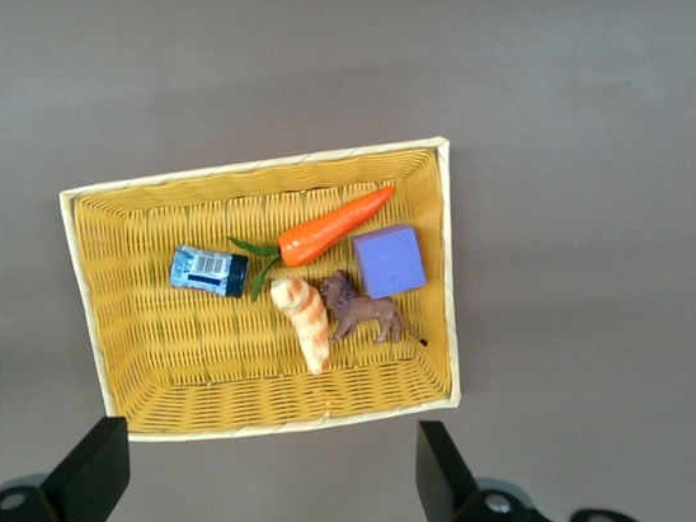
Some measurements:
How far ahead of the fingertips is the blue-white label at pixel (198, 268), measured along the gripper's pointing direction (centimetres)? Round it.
36

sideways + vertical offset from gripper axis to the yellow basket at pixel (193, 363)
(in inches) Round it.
5 left, 5 down

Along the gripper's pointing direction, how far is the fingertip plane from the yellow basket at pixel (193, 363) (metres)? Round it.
0.41

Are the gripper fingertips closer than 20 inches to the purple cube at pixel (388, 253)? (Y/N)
Y.

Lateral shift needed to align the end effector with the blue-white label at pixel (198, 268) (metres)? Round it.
0.10 left

